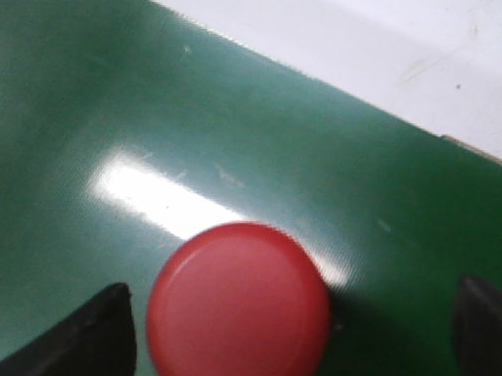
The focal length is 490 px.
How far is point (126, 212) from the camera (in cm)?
18.6
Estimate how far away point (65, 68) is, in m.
0.204
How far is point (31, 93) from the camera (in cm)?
20.3
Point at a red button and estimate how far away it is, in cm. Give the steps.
Pixel: (239, 319)
Edge pixels: (146, 321), (329, 321)
Apparent span = 329 - 146 = 183 px
Actual span ≈ 3.9 cm
Distance = focal length * actual span / apparent span = 490 * 3.9 / 183 = 10.4 cm
